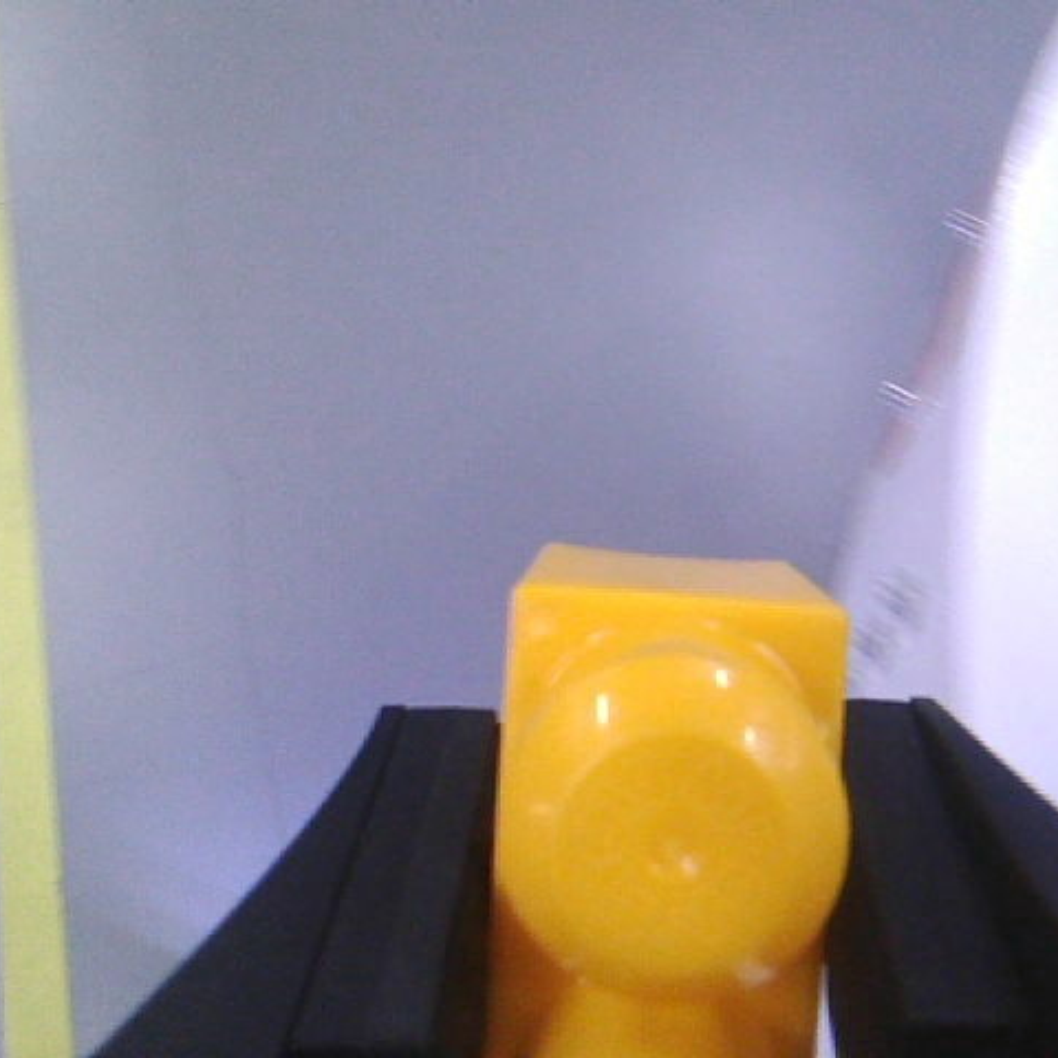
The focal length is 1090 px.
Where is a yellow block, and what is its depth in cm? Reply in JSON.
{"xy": [673, 805], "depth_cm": 9.6}
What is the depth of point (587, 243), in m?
1.427
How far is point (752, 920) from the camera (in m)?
0.099
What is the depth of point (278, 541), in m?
1.210
